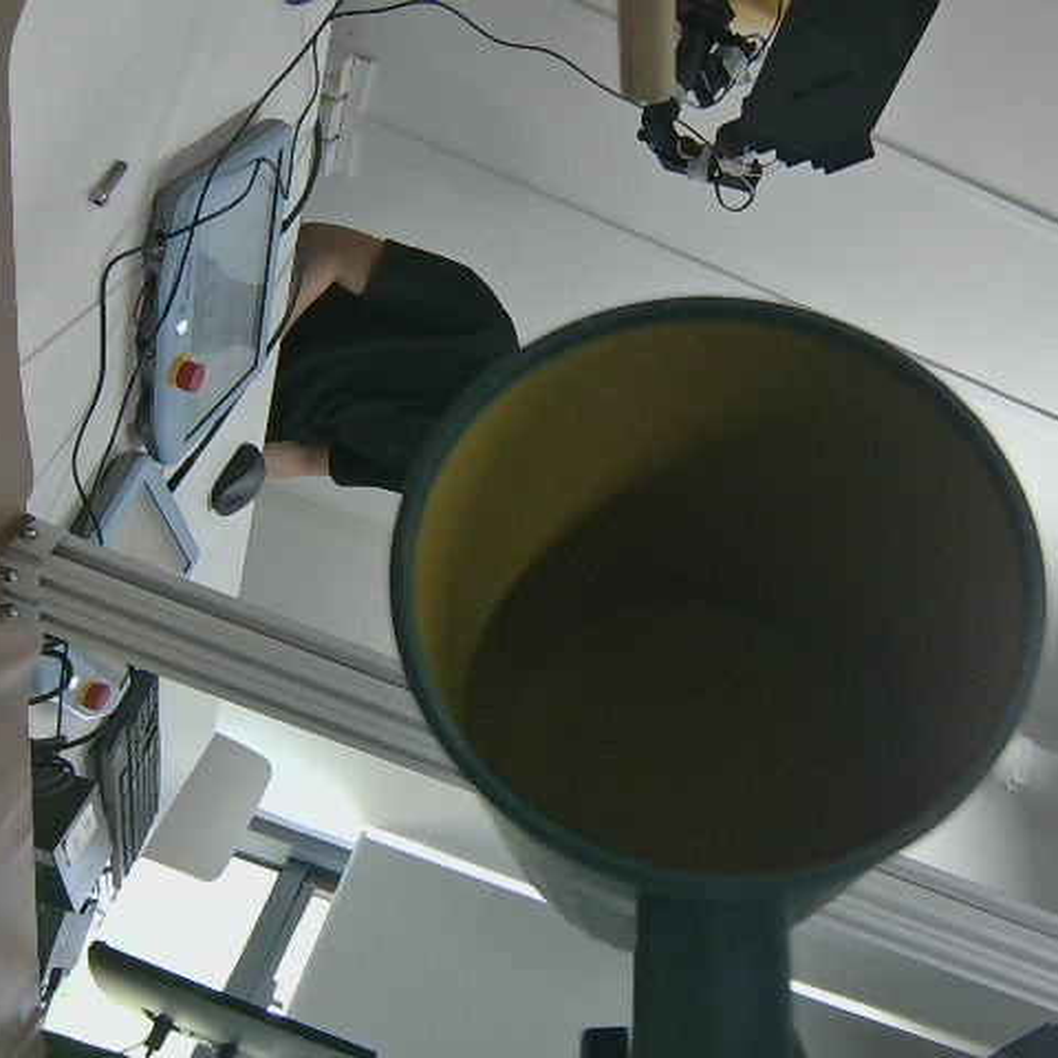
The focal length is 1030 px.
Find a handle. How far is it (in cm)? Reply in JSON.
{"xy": [713, 959], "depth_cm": 10.0}
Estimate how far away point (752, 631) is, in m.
0.188
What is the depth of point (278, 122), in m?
0.967
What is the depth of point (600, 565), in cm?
17.6
